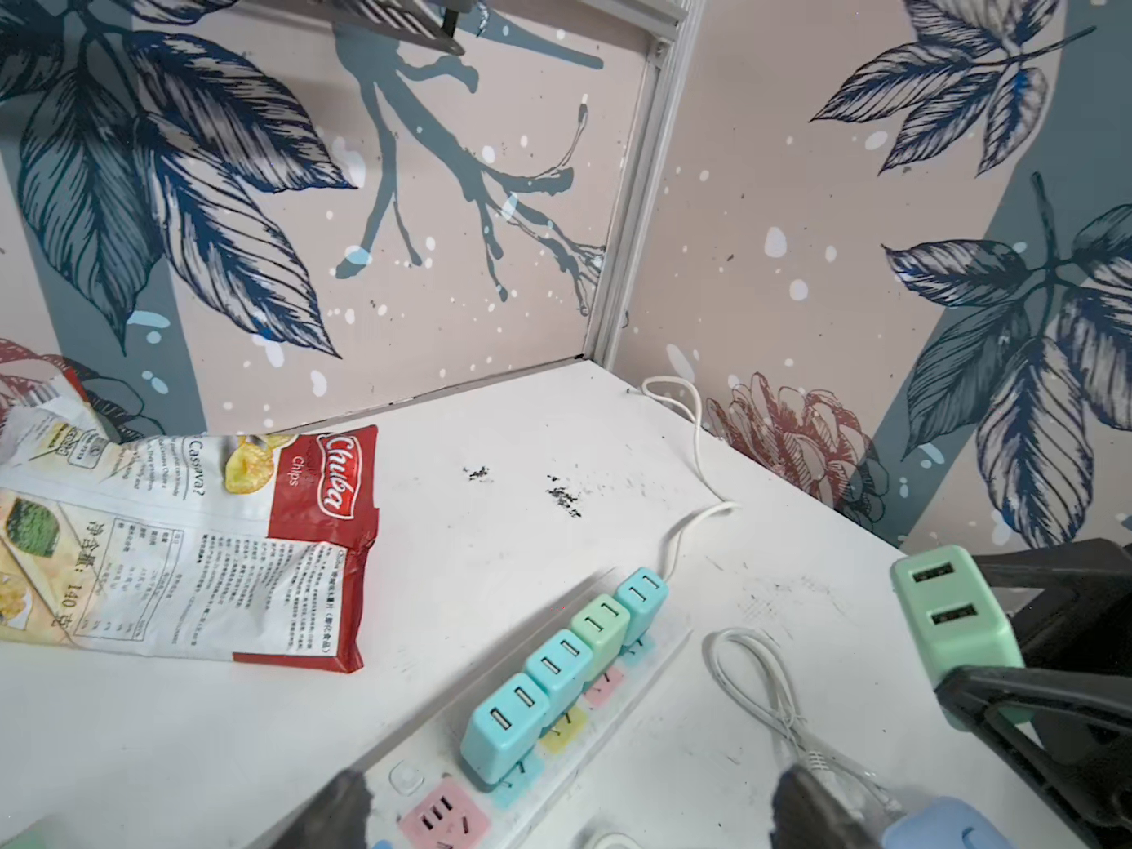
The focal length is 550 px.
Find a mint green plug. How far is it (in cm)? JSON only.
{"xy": [957, 627], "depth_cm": 17.5}
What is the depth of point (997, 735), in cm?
17.8
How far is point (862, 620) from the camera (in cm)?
52.0
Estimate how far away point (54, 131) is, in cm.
37.5
